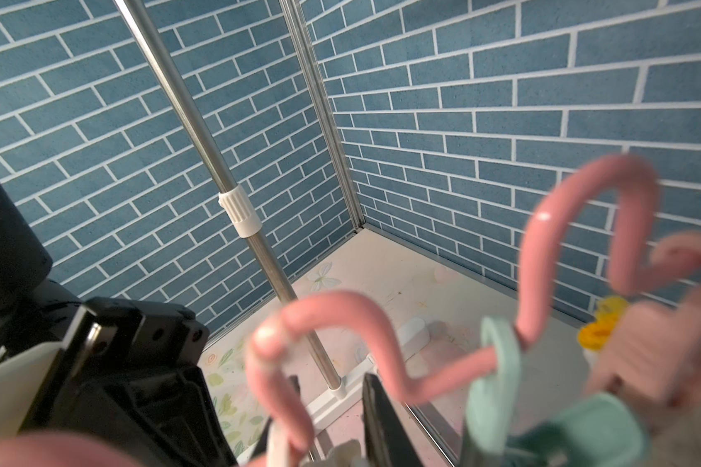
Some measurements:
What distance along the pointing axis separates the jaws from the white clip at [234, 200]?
21.0 cm.

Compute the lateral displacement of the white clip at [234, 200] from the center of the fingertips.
From here, 9.7 cm left.

